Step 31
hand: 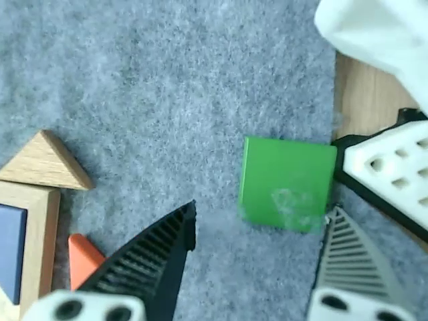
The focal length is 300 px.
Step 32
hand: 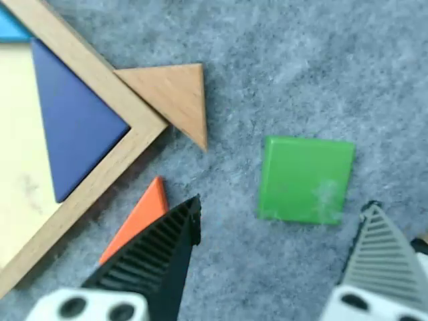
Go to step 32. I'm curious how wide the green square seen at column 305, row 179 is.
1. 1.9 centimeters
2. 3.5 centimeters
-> 2
